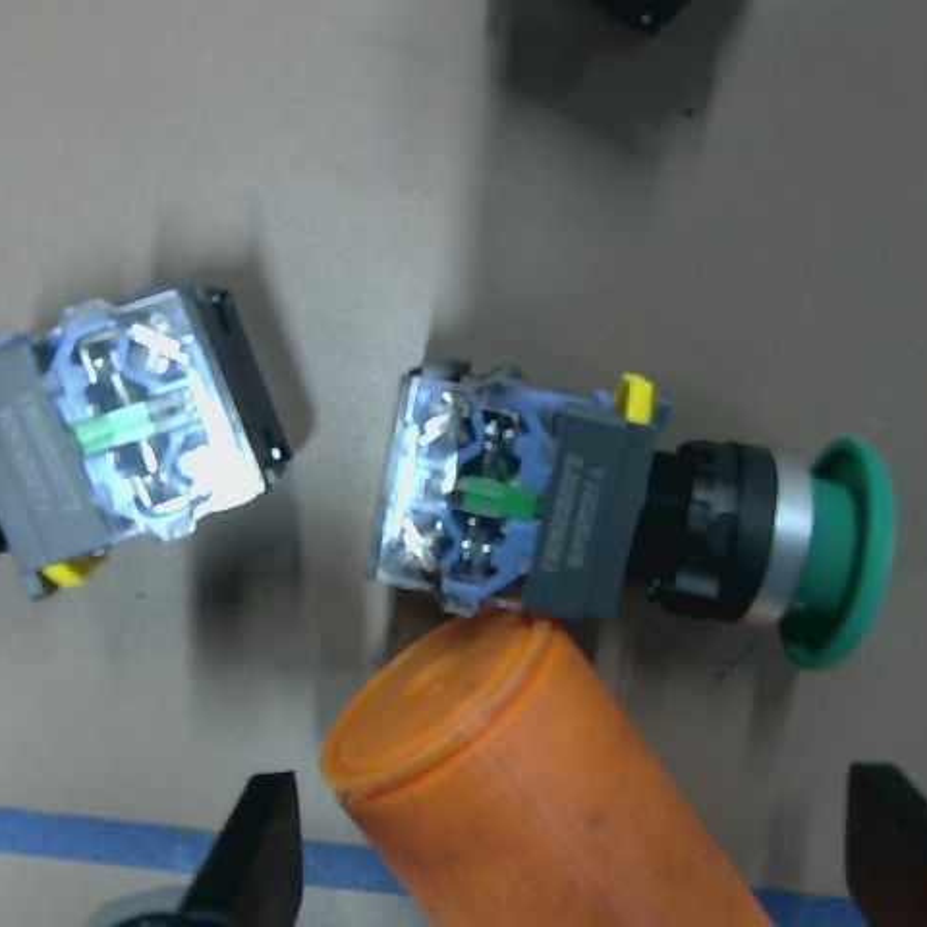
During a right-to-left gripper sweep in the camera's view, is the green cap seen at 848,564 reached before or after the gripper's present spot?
before
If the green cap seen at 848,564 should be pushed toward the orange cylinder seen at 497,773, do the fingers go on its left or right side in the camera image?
right
